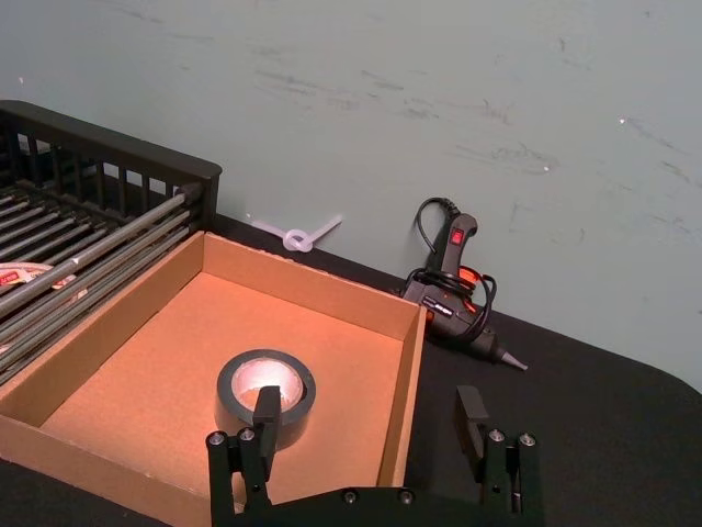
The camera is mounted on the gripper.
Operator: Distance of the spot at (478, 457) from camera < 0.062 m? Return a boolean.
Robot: False
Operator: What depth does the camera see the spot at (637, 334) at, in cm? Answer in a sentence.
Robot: Measured from the camera, the spot at (637, 334) is 40.7 cm away.
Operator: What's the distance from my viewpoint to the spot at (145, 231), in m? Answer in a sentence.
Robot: Looking through the camera, the spot at (145, 231) is about 0.305 m away.
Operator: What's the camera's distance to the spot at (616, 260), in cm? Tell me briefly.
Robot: The depth of the spot at (616, 260) is 38.0 cm.
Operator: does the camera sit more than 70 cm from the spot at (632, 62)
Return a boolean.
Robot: False
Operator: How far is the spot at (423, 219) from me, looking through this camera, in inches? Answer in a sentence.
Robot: From the viewpoint of this photo, the spot at (423, 219) is 16.3 in away.
